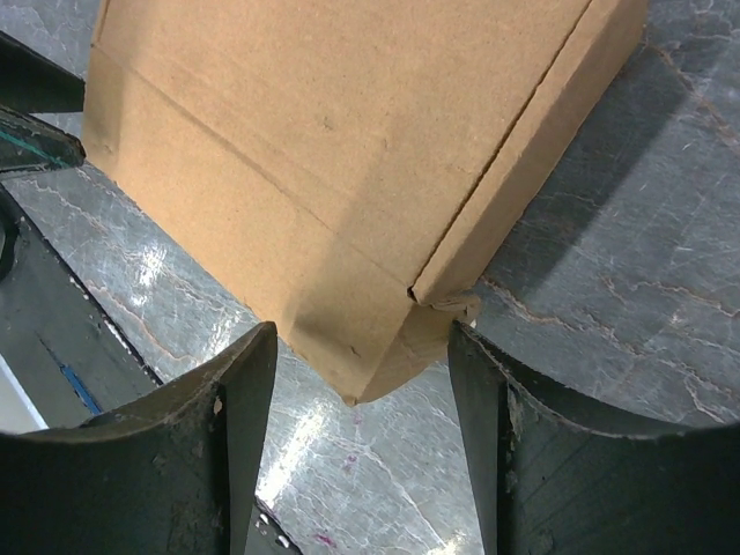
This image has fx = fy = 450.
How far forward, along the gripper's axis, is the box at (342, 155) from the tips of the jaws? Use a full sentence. For the fingertips to be even with the box at (342, 155), the arm must advance 0.029m.
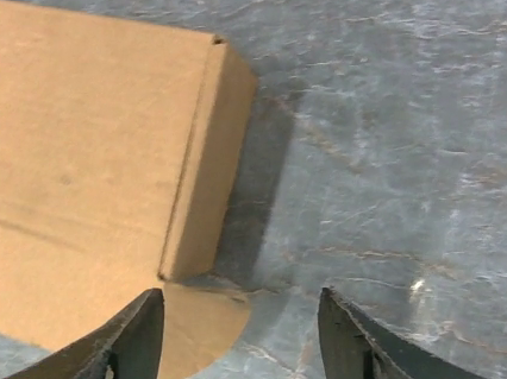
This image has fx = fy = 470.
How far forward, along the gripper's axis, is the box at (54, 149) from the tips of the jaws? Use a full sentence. For the fingertips to be even with the box at (54, 149), the arm must advance 0.067m.
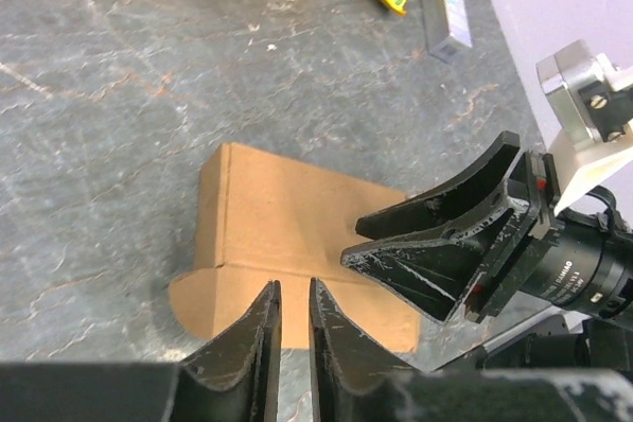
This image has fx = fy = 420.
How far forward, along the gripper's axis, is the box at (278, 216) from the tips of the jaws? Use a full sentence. For the fingertips to be even with the box at (278, 216), the arm must advance 0.125m.
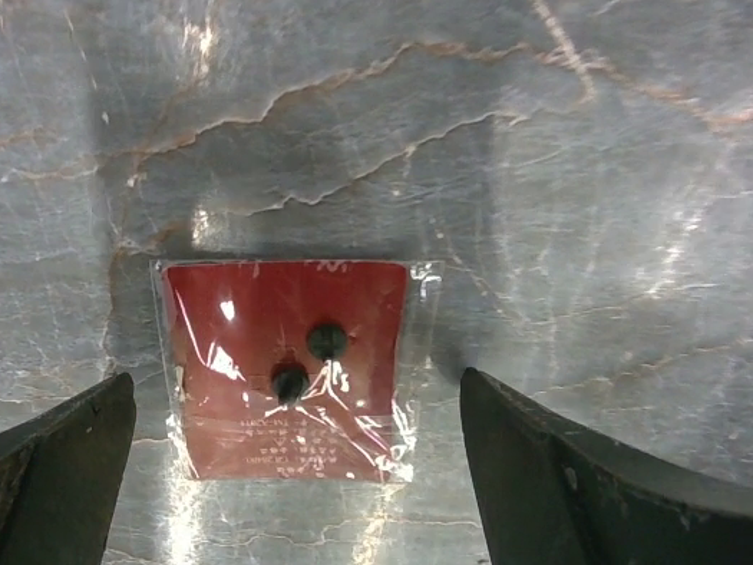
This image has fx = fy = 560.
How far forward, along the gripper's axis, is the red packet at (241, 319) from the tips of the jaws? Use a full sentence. For the fingertips to be even with the red packet at (241, 319), the arm must advance 0.012m.
